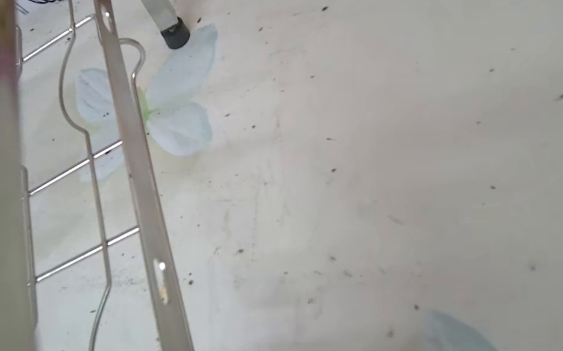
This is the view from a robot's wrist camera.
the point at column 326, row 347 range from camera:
6.4 inches
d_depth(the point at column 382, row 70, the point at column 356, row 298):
1.3 inches
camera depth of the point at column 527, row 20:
7.5 inches
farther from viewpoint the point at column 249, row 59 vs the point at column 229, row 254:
the point at column 249, row 59
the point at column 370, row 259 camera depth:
6.7 inches
